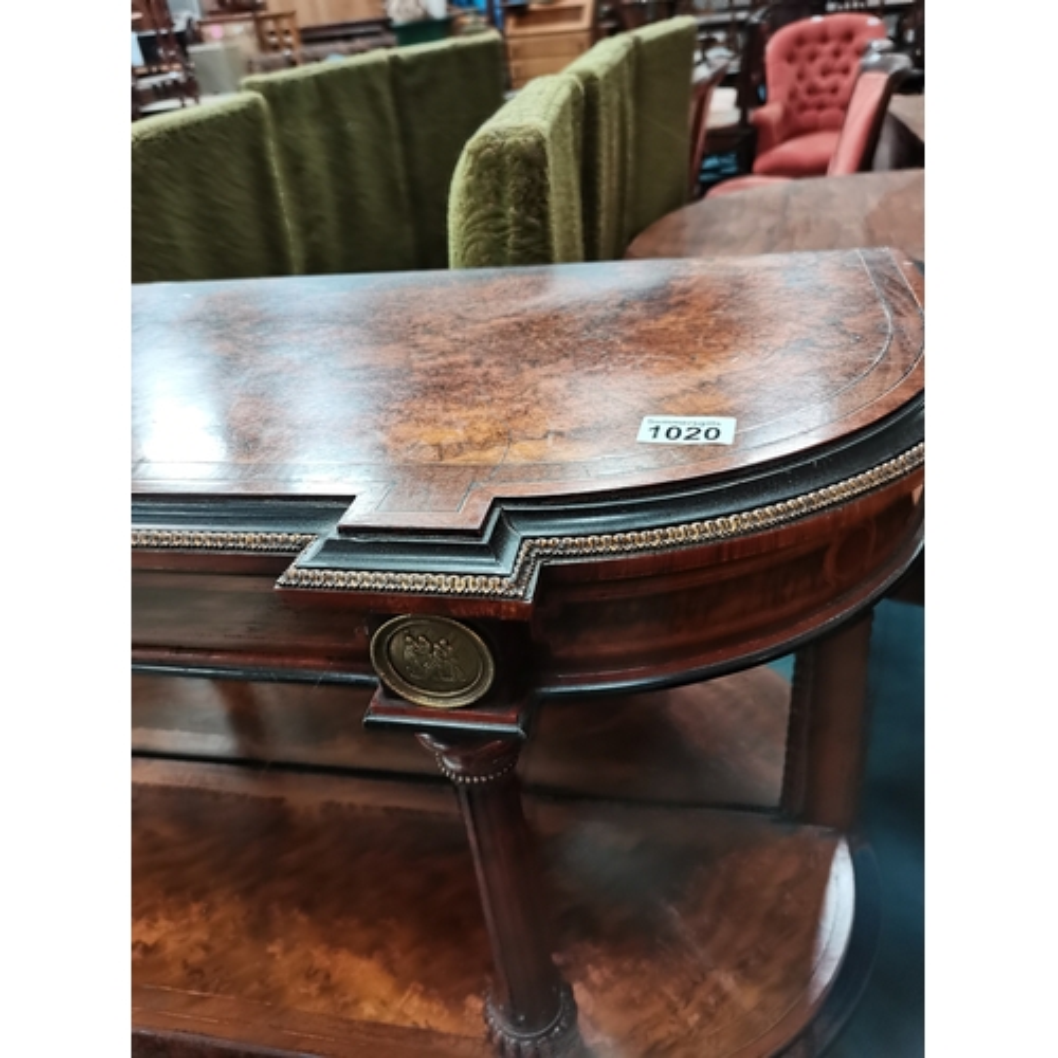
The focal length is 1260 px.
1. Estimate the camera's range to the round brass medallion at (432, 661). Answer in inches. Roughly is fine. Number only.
26
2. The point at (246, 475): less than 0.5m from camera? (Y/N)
N.
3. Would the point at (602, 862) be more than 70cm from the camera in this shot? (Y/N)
Y.
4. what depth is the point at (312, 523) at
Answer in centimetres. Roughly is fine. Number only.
67
